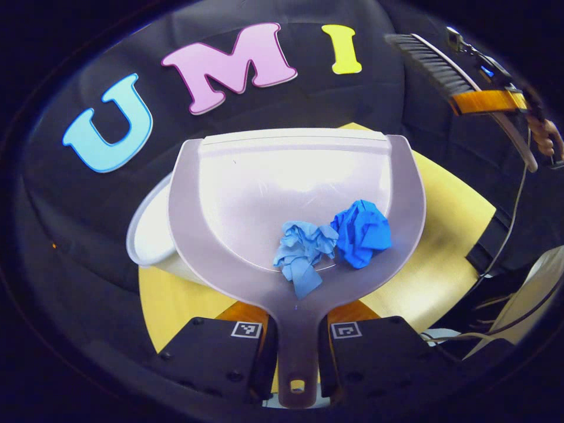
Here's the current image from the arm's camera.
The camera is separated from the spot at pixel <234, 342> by 5.9 cm.
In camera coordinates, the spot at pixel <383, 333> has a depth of 5.7 cm.
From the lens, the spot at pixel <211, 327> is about 6.9 cm away.
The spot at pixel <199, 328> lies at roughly 6.6 cm from the camera.
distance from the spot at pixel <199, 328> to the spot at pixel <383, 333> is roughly 8.5 cm
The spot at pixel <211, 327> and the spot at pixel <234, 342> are 1.6 cm apart.
